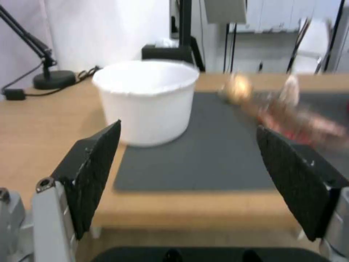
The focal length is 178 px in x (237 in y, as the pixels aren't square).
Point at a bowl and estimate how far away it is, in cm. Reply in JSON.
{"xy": [145, 97], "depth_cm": 30.5}
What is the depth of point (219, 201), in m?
0.264
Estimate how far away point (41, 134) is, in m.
0.405
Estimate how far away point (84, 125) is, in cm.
43.7
